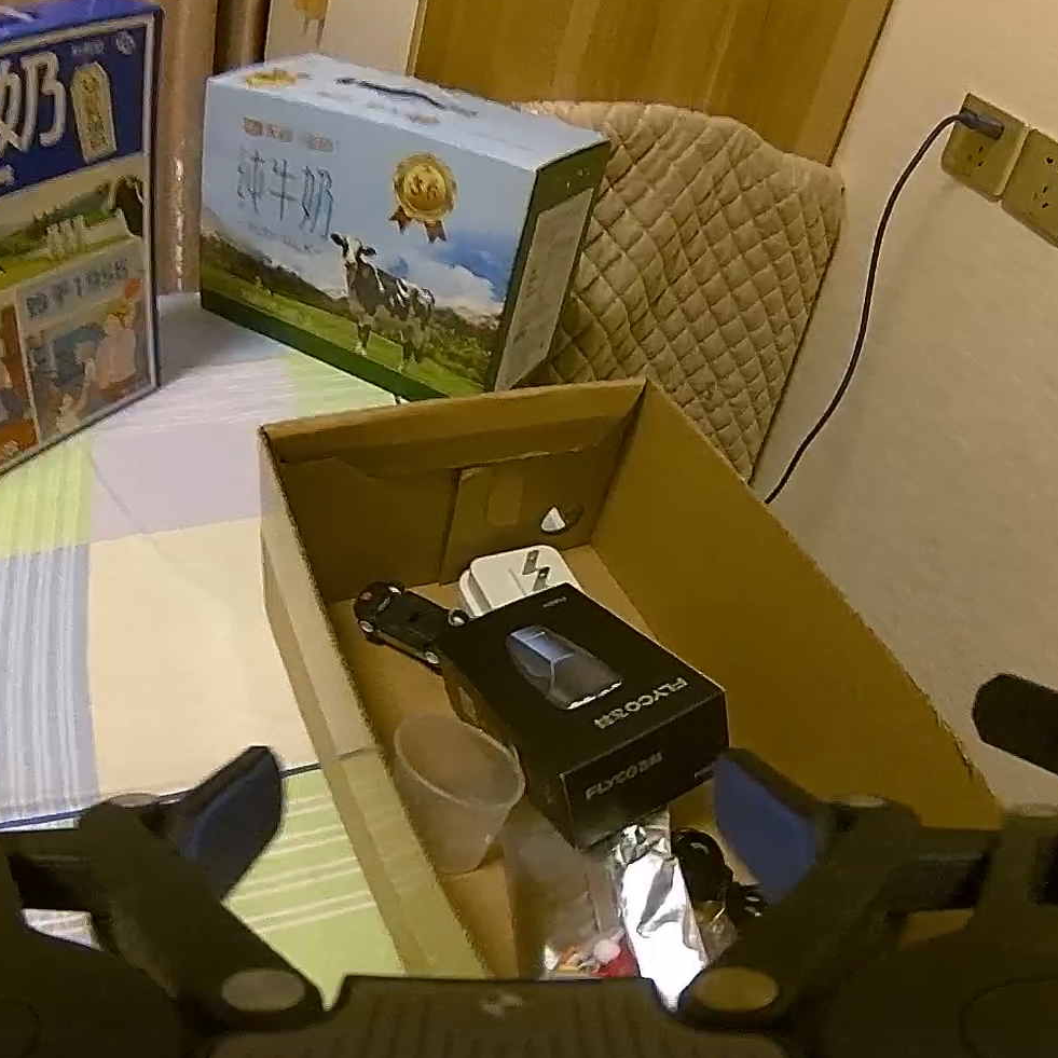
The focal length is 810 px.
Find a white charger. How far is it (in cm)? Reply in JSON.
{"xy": [516, 577], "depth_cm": 43.8}
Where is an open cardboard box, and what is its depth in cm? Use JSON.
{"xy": [738, 551], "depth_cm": 38.7}
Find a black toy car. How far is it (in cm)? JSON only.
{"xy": [404, 621], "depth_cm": 42.1}
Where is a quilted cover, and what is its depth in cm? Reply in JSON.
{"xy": [717, 238], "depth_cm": 73.9}
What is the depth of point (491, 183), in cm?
44.6
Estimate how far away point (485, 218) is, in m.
0.461
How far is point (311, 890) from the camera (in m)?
0.331
